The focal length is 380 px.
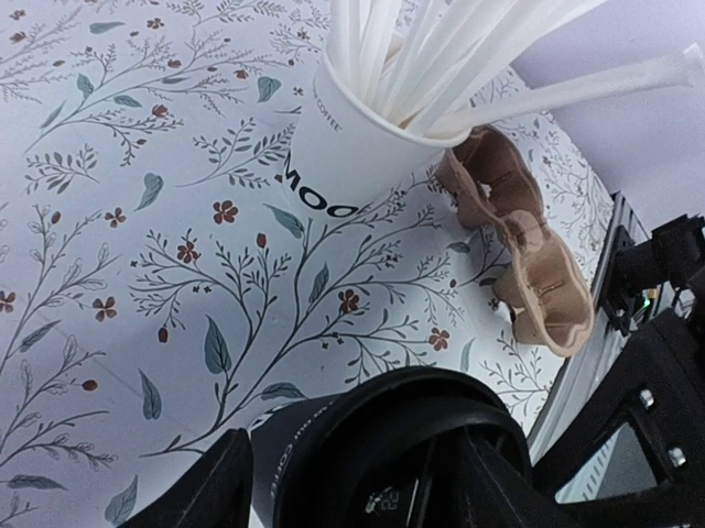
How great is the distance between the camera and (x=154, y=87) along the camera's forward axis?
0.23 metres

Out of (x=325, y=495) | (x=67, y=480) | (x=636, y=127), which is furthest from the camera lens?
(x=636, y=127)

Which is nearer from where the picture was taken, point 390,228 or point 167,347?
point 167,347

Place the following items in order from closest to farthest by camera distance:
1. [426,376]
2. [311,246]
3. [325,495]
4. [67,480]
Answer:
[325,495] < [426,376] < [67,480] < [311,246]

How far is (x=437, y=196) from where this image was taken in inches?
12.33

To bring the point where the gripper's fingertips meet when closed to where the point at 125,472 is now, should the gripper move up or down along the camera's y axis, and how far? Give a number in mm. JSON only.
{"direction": "down", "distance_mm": 56}

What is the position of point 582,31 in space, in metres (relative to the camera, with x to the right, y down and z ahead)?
(0.379, -0.371, 0.453)

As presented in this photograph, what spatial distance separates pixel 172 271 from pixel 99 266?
0.04m

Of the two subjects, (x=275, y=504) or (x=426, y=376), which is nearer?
(x=275, y=504)

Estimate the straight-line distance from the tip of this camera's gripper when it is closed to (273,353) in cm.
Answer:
12.0

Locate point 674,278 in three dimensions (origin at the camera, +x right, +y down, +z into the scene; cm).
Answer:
(39.7, 2.5, 33.9)

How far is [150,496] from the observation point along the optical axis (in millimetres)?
146

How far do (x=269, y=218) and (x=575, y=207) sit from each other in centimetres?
40.8

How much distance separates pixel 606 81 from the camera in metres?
0.11

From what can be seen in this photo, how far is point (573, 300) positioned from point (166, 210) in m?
0.33

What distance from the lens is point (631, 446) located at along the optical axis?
323 millimetres

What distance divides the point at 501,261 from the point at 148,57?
34.7 cm

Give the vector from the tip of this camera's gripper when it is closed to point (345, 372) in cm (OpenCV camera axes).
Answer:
(-0.3, 1.7, 12.6)

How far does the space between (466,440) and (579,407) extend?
1.023 ft

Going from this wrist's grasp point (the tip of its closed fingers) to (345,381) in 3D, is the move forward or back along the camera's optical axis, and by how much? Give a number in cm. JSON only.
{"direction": "forward", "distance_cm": 12.3}

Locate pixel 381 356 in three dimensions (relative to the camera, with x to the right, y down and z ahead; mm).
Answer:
(21, 63, 233)

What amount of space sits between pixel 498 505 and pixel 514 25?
126mm

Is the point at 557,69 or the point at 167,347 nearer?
the point at 167,347

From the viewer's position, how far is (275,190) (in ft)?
0.80

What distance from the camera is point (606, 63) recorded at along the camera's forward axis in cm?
45.8

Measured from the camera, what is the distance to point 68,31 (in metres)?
0.21

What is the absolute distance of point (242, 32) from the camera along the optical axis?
0.29m
